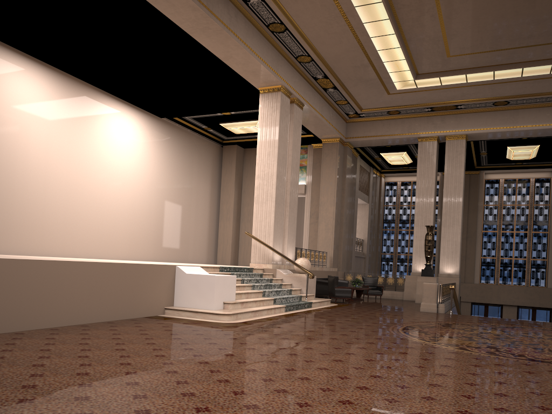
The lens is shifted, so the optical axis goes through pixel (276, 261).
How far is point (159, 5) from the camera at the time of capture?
9904 mm

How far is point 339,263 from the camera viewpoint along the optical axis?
64.8ft

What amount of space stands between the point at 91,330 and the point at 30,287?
1.00m

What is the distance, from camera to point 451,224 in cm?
1797

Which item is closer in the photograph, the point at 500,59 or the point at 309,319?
the point at 309,319

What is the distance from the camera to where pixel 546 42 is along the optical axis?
12779 millimetres

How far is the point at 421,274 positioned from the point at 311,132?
690 cm

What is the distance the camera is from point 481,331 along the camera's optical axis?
921cm

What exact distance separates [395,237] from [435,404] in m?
23.0

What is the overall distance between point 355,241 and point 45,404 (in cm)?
1960

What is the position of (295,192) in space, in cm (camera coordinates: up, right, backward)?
(221, 62, -1528)

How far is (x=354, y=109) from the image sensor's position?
18301 millimetres

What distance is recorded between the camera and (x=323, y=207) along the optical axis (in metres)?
19.4

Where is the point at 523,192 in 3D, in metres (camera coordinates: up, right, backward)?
(3.44, 12.28, -23.55)

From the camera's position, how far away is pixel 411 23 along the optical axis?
12.2 metres

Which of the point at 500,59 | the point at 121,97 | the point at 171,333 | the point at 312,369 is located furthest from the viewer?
the point at 121,97

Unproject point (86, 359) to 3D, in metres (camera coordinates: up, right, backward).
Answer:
(-1.00, -1.94, -4.86)

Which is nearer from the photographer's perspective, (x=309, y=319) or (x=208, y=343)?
(x=208, y=343)

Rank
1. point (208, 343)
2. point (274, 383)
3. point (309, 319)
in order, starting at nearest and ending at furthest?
point (274, 383)
point (208, 343)
point (309, 319)

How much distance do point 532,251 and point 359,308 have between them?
1444 centimetres

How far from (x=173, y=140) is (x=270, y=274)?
314 inches

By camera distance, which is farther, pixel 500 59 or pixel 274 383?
pixel 500 59

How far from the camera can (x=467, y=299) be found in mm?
23547
